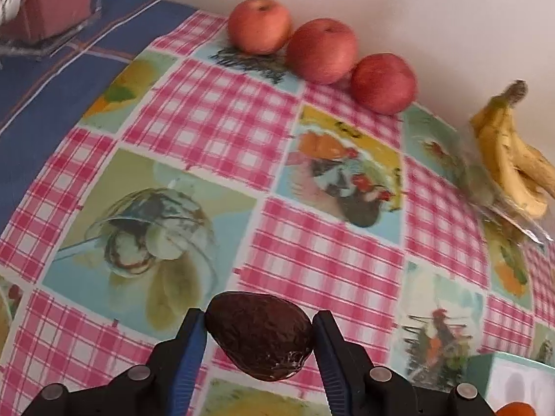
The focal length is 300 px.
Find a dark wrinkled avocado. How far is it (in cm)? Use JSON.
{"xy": [259, 342], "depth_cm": 10.6}
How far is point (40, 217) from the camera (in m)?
0.17
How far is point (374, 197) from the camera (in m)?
0.24
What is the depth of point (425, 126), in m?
0.33
